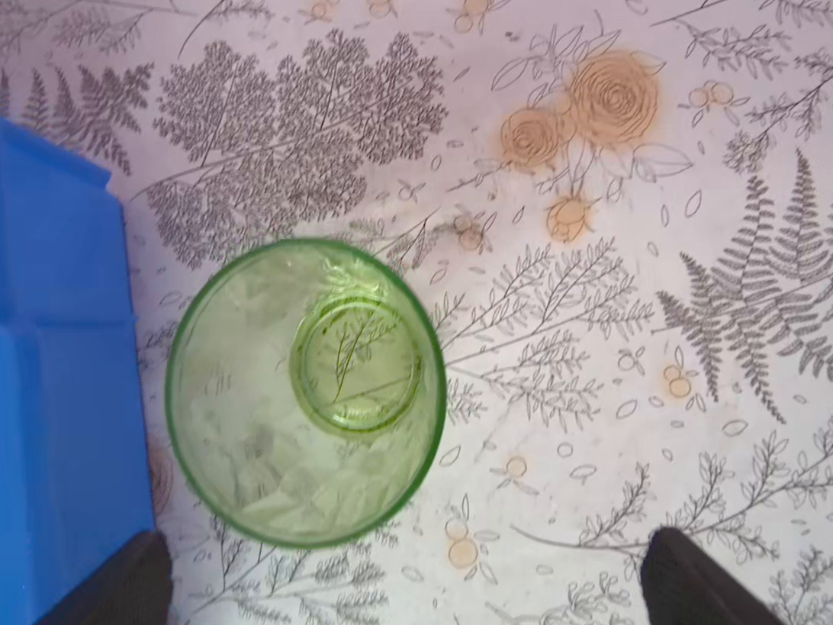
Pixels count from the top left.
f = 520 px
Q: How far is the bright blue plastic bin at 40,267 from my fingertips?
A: about 16.7cm
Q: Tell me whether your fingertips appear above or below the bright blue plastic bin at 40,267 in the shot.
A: below
